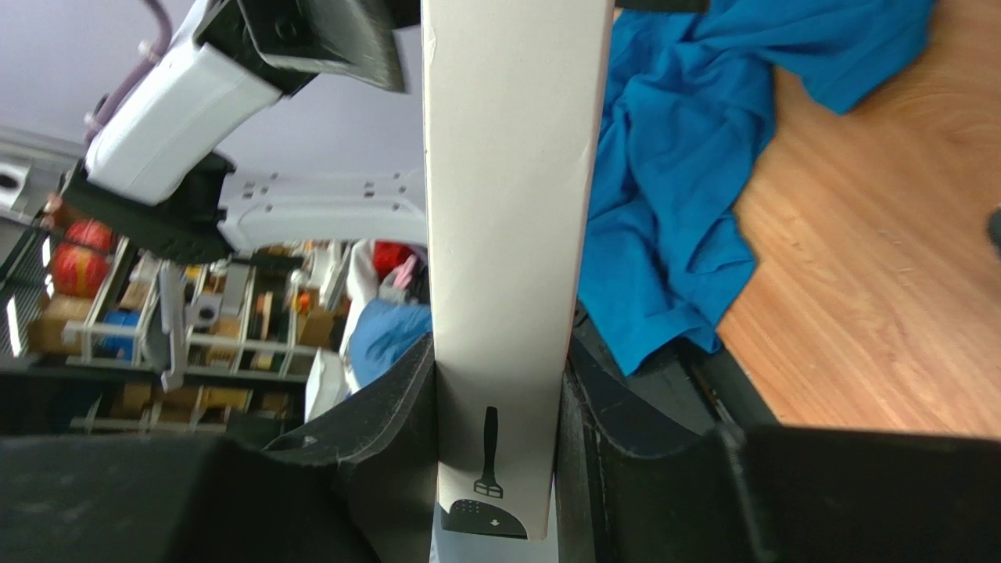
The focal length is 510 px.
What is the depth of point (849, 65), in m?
0.288
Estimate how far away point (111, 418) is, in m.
4.163
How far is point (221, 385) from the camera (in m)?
4.232
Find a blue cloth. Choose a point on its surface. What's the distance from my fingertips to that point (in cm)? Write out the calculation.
Where the fingertips would meet: at (491, 338), depth: about 14.9 cm
Blue cloth: at (394, 325), depth: about 78.6 cm
Ahead = object depth - fingertip depth = 78.6 - 14.9 = 63.7 cm
Right of the fingertips: about -15.4 cm
Down from the fingertips: about 5.4 cm
Distance = sqrt(ahead^2 + right^2 + down^2) = sqrt(63.7^2 + (-15.4)^2 + 5.4^2) = 65.8 cm
